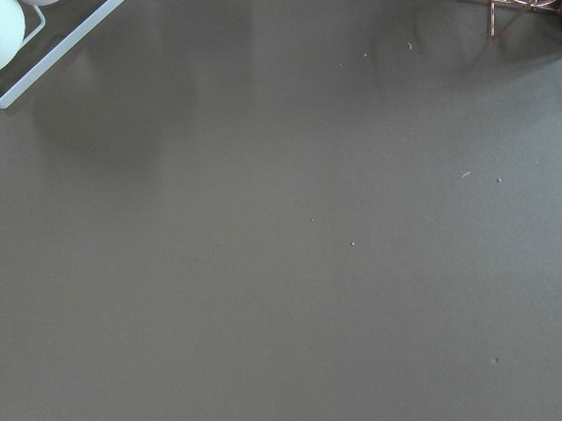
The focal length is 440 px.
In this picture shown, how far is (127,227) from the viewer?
38.6 cm

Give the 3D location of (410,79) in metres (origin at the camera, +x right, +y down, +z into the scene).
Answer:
(0.125, -0.127, 0.424)

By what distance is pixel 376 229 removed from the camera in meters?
0.400

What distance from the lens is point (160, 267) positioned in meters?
0.382

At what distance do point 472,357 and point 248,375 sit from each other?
19.7 cm

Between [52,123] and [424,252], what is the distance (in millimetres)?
356

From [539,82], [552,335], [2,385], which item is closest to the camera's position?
[2,385]

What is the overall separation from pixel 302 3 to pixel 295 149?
0.488 ft

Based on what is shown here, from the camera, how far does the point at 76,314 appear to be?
372 millimetres

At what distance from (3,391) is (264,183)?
0.910 ft

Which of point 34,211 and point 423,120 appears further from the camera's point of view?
point 423,120

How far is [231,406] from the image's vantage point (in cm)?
36.9

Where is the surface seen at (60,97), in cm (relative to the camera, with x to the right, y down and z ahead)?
(-20.0, -10.3, 39.9)

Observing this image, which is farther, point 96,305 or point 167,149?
point 167,149

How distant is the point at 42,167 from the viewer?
388 mm

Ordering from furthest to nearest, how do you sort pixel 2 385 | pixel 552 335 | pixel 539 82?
pixel 539 82, pixel 552 335, pixel 2 385

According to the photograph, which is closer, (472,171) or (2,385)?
(2,385)

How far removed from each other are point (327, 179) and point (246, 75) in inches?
4.94

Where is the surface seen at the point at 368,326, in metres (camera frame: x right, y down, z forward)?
(0.077, 0.102, 0.386)

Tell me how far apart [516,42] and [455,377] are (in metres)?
0.329

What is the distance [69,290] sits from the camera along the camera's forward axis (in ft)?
1.228

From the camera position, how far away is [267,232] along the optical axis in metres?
0.393

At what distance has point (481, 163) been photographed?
416 millimetres
